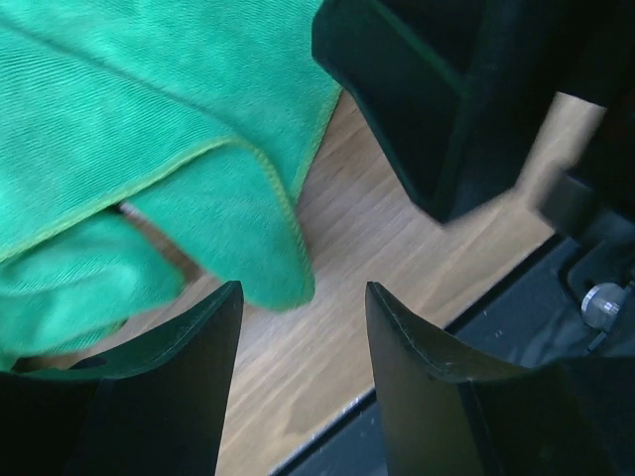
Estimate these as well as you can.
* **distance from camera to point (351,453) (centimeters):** 24.3
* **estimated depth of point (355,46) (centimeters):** 9.5
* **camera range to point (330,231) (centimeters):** 20.4
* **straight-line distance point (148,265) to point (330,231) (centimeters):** 9.0
